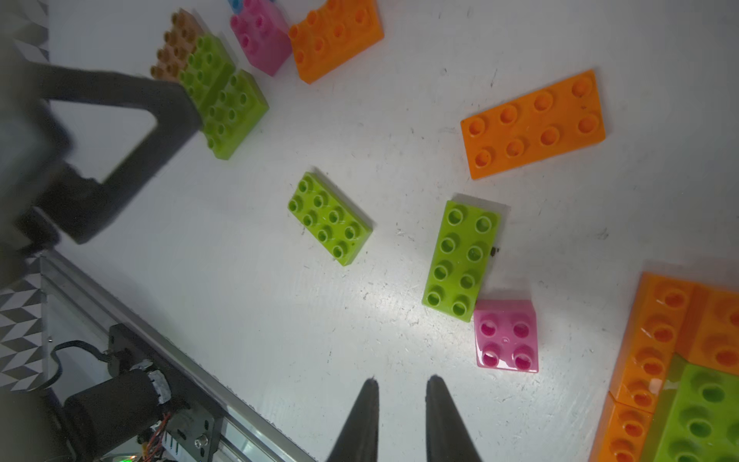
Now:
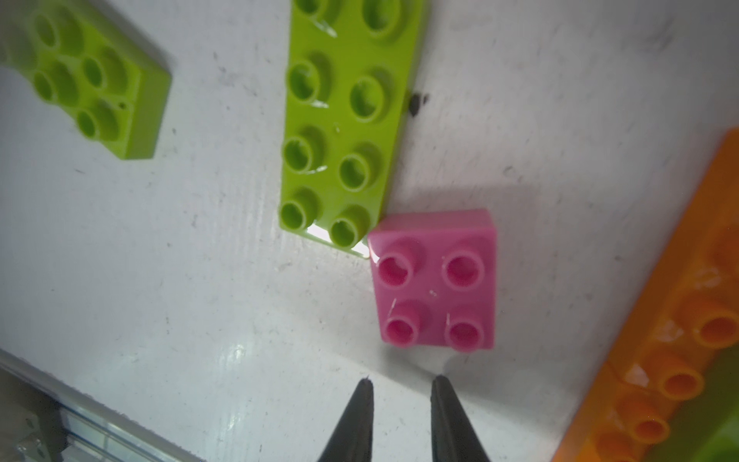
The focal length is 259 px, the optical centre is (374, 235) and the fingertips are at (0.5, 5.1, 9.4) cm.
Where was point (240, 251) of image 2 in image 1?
[388, 314]
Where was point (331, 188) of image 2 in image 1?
[453, 287]
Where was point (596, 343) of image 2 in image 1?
[600, 380]
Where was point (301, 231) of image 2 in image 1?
[435, 306]
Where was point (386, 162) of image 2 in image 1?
[481, 277]
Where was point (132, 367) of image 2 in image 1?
[294, 385]
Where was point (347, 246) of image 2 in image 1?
[460, 315]
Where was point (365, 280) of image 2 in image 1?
[463, 334]
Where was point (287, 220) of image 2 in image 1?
[430, 301]
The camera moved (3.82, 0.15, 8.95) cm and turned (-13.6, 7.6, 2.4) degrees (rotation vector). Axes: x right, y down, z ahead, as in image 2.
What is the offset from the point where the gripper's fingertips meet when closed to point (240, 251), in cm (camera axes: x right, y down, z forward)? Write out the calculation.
Same point in image 1: (388, 314)
Lens distortion: small
Corrected for the turn = (388, 314) rotated by (13.6, -7.6, -2.4) degrees = (355, 250)
Parallax in x = 355 − 240 = 115 px
Pixels from centre = 355 − 374 = -19 px
Depth = (focal length × move right − pixels from centre × move ahead) ÷ parallax = (259 × 3.82 − (-19) × 8.95) ÷ 115 = (989.38 − (-170.05)) ÷ 115 = 1159.43 ÷ 115 = 10.1 cm
Right of the camera = (x − centre x) × depth ÷ focal length = (240 − 374) × 10.1 ÷ 259 = -5.2 cm
Down from the camera = (y − centre y) × depth ÷ focal length = (251 − 235) × 10.1 ÷ 259 = 0.6 cm
From the fingertips = (right, down, depth) − fingertips = (-5.2, 0.6, 10.1) − (0.5, 5.1, 9.4) = (-5.7, -4.5, 0.7) cm
Between the fingers? no
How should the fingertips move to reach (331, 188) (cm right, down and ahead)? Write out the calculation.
Same point in image 1: (453, 287)
Lens distortion: small
Corrected for the turn = (453, 287) rotated by (13.6, -7.6, -2.4) degrees = (416, 222)
Parallax in x = 416 − 331 = 85 px
Pixels from centre = 416 − 374 = 42 px
Depth = (focal length × move right − pixels from centre × move ahead) ÷ parallax = (259 × 3.82 − 42 × 8.95) ÷ 85 = (989.38 − 375.9) ÷ 85 = 613.48 ÷ 85 = 7.2 cm
Right of the camera = (x − centre x) × depth ÷ focal length = (331 − 374) × 7.2 ÷ 259 = -1.2 cm
Down from the camera = (y − centre y) × depth ÷ focal length = (188 − 235) × 7.2 ÷ 259 = -1.3 cm
From the fingertips = (right, down, depth) − fingertips = (-1.2, -1.3, 7.2) − (0.5, 5.1, 9.4) = (-1.7, -6.4, -2.2) cm
Between the fingers? no
